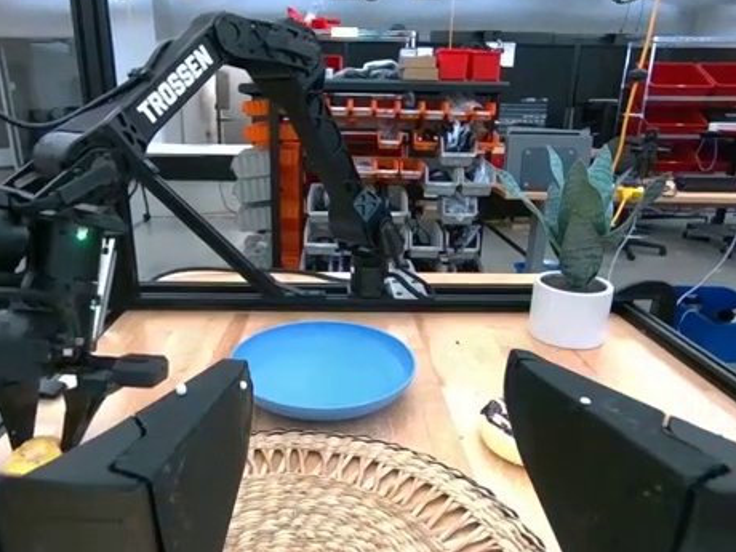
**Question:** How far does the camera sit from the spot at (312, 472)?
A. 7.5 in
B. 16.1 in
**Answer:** B

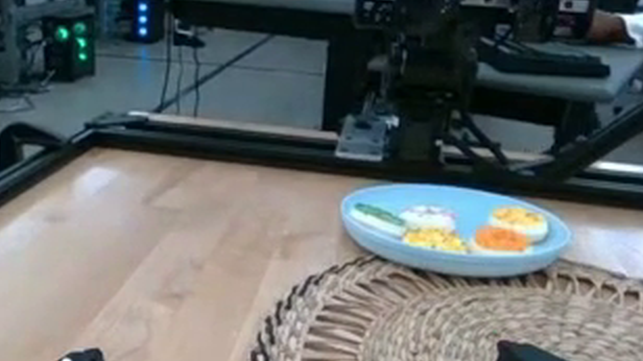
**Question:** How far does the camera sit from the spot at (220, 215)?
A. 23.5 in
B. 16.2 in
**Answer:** A

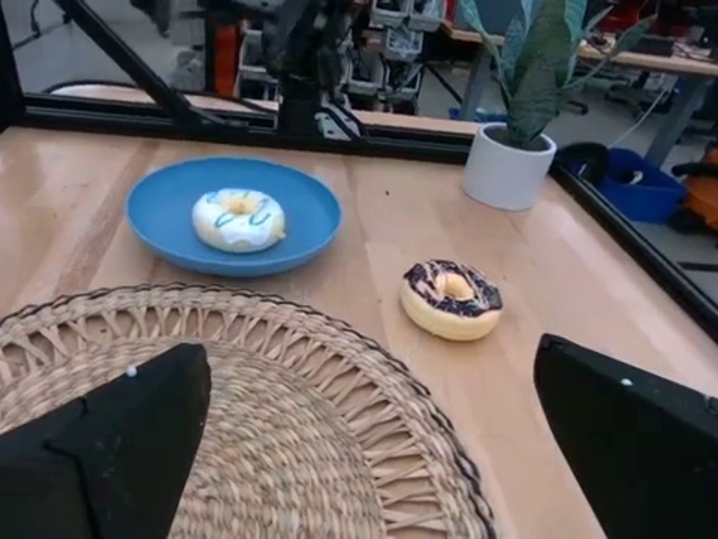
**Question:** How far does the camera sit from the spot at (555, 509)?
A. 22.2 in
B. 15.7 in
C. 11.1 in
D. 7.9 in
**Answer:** C

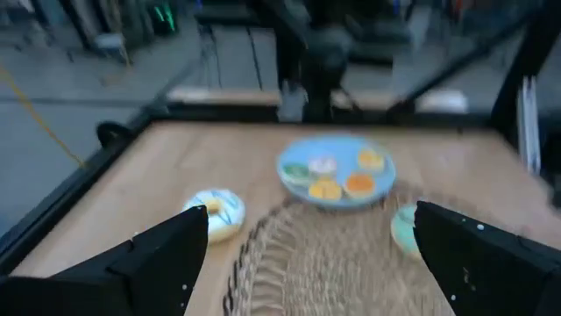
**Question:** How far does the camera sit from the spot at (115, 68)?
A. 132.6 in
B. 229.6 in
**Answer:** A

